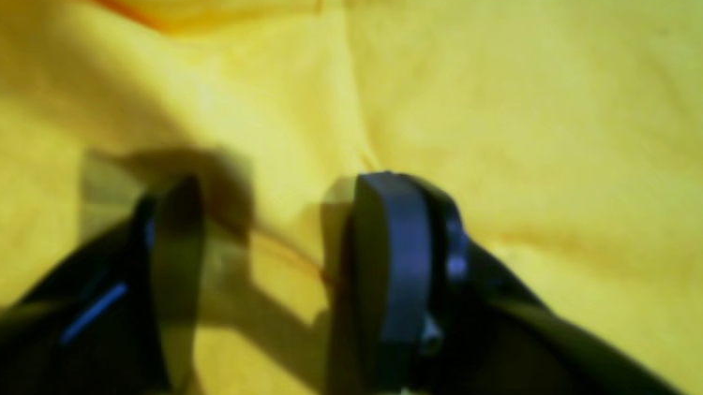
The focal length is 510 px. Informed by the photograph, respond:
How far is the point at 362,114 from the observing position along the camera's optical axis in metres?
0.131

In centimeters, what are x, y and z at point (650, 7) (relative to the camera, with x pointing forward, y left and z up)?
(16.2, -8.5, 5.4)

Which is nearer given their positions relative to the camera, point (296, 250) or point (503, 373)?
point (503, 373)

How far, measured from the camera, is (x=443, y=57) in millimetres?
149

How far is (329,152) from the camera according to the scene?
127 millimetres

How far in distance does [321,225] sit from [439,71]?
57 mm

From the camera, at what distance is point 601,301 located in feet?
0.410

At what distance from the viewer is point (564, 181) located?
0.134m

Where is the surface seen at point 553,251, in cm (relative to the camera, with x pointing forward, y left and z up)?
(12.7, -4.7, -1.3)

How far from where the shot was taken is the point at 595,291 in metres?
0.126

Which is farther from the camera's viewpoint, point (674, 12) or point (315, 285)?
point (674, 12)

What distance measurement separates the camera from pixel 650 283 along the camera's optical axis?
12.8cm

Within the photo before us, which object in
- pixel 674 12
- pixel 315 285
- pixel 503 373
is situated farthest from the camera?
pixel 674 12

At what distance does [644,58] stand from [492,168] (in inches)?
2.38

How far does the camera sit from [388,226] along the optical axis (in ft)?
0.289

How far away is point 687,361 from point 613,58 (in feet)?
0.271

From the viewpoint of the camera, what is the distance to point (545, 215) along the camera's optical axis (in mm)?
128

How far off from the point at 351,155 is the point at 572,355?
7.2 cm

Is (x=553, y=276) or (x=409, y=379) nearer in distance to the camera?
(x=409, y=379)

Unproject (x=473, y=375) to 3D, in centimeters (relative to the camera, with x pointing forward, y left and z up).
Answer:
(8.5, -2.0, -3.0)

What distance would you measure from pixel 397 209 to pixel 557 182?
0.061 m

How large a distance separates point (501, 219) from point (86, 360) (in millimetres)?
95

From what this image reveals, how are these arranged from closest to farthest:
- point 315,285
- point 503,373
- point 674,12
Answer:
point 503,373, point 315,285, point 674,12
